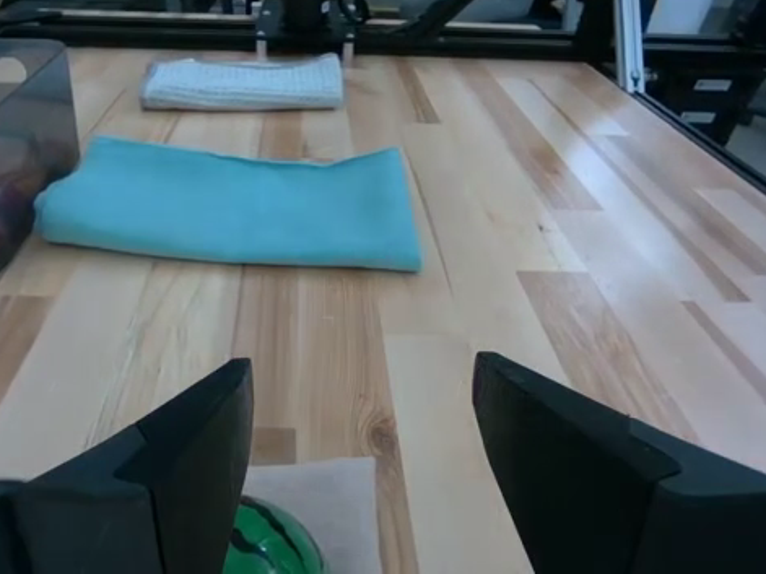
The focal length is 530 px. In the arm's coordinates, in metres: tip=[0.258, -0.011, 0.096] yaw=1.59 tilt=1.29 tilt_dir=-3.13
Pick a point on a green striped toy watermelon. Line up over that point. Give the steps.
Green striped toy watermelon: pixel (272, 548)
Spot straight below the gripper: below the image
Offset right in the image ≈ -0.018 m
Offset up in the image ≈ -0.016 m (measured parallel to the ground, though from here the point appears above the landing spot)
Image right, in the arm's axes = (cos(yaw), sin(yaw)) = (cos(1.59), sin(1.59)) = (-0.019, 1.000)
Image up, in the arm's axes = (-sin(yaw), cos(yaw)) = (-1.000, -0.019)
Move = offset right × image right + offset up × image up = -0.018 × (-0.019, 1.000) + (-0.016) × (-1.000, -0.019) = (0.016, -0.018) m
Target = tip + move = (0.258, -0.011) + (0.016, -0.018) = (0.274, -0.029) m
Distance to move = √(0.016² + (-0.018)²) = 0.024 m
Lined up already (within 0.02 m)? 0.024 ≥ 0.02, so no
